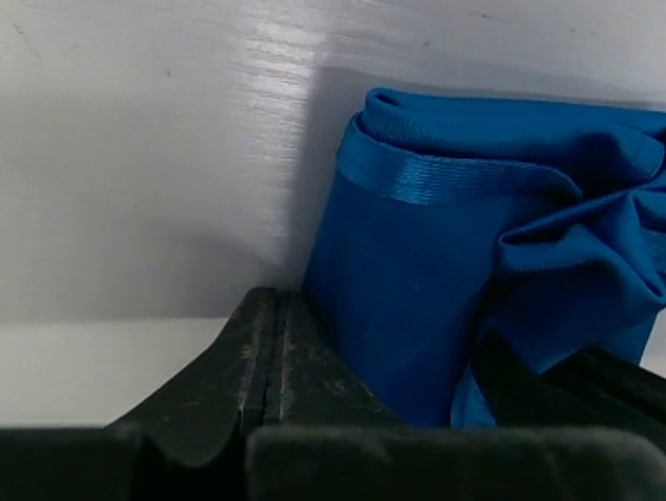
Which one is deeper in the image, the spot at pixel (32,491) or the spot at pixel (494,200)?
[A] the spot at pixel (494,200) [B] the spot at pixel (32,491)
A
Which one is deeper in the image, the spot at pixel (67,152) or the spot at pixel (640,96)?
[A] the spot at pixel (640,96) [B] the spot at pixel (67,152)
A
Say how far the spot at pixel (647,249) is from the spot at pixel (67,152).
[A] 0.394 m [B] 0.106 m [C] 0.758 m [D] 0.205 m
B
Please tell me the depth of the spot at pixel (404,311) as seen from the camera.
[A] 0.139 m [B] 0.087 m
A
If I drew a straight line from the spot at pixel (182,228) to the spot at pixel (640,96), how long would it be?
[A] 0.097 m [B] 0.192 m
A
